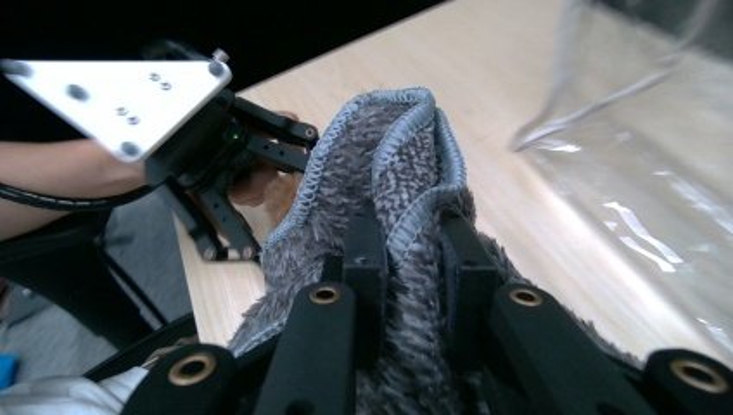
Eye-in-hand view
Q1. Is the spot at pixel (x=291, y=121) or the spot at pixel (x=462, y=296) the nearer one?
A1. The spot at pixel (x=462, y=296).

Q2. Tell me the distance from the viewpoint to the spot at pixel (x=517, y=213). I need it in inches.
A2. 13.3 inches.

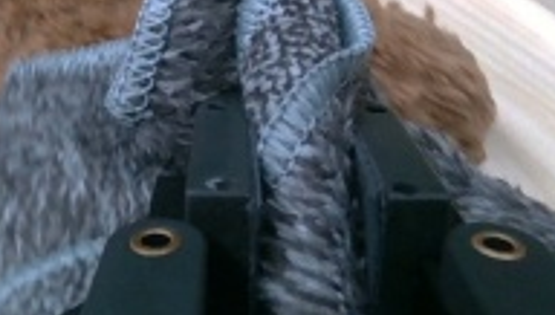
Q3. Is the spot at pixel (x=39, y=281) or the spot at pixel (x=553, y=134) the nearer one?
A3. The spot at pixel (x=39, y=281).

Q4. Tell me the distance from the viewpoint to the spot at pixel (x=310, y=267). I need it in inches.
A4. 3.1 inches.

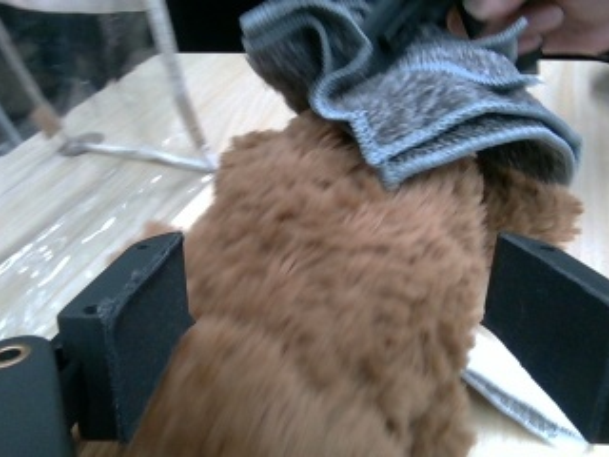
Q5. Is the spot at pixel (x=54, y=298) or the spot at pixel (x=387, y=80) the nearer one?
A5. The spot at pixel (x=387, y=80).

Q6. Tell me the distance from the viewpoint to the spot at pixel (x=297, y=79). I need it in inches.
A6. 7.8 inches.

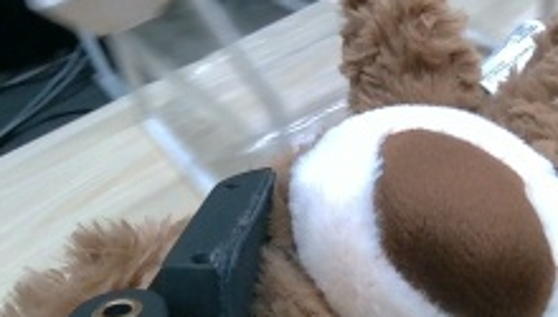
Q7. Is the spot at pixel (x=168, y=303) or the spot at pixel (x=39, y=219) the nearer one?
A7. The spot at pixel (x=168, y=303).

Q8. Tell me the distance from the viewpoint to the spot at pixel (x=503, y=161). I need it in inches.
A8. 3.5 inches.

